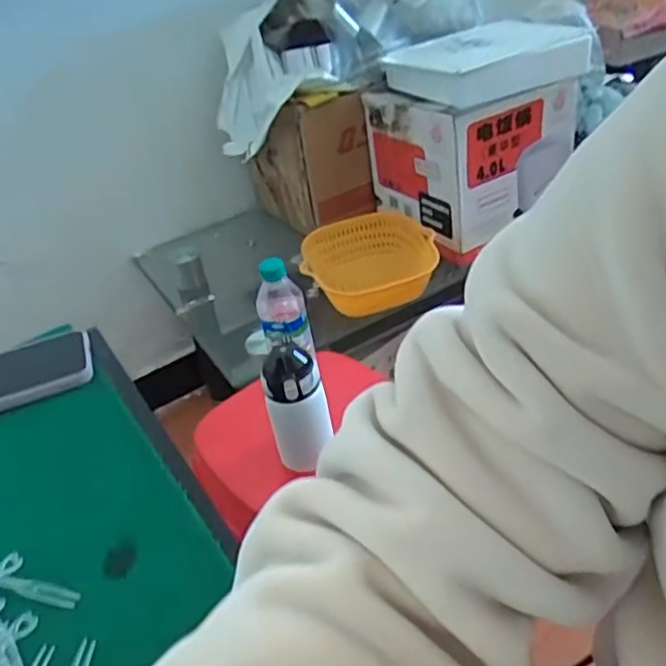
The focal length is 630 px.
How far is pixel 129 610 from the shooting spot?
0.334m

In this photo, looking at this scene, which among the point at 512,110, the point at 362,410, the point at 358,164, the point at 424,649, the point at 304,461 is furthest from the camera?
the point at 358,164

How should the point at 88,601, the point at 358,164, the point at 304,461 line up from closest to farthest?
1. the point at 88,601
2. the point at 304,461
3. the point at 358,164

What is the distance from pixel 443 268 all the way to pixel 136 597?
0.902m

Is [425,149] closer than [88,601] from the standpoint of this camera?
No

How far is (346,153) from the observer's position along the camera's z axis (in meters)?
1.292

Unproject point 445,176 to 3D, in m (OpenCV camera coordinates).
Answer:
(0.195, -0.272, 1.088)

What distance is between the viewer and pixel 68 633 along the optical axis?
1.080ft

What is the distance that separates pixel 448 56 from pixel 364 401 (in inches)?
41.27

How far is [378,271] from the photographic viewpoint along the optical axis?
3.909ft

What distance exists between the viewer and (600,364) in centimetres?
22.1

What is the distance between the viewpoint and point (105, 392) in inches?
19.56

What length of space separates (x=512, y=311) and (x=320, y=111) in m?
1.071

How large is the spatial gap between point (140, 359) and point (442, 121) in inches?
37.62

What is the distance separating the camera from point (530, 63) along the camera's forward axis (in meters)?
1.063

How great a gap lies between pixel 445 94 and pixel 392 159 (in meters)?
0.183

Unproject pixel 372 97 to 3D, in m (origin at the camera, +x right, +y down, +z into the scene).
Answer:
(0.076, -0.454, 1.206)

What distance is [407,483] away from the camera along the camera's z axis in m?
0.247

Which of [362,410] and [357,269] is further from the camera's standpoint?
[357,269]

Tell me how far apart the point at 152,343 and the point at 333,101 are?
0.737 metres

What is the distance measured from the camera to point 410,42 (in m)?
1.219

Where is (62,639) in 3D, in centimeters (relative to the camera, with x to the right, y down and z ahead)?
(-14.1, 16.0, 32.7)

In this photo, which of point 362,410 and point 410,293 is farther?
point 410,293
